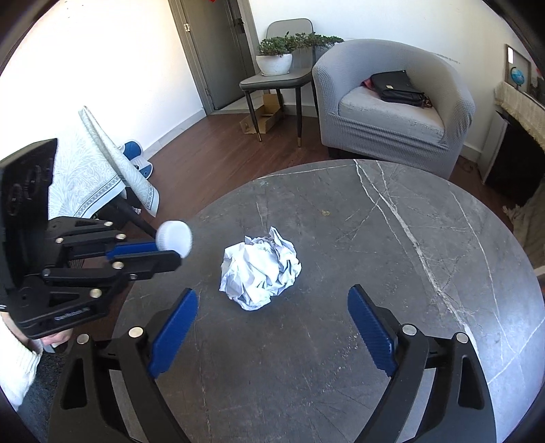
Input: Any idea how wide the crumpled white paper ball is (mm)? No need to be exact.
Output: around 59 mm
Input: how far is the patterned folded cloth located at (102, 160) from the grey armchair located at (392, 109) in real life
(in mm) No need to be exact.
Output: around 1038 mm
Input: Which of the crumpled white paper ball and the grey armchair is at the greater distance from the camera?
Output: the grey armchair
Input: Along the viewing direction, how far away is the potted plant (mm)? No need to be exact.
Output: around 929 mm
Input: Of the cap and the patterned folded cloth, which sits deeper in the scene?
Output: the patterned folded cloth
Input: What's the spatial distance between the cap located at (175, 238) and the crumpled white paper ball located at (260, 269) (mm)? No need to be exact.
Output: around 69 mm
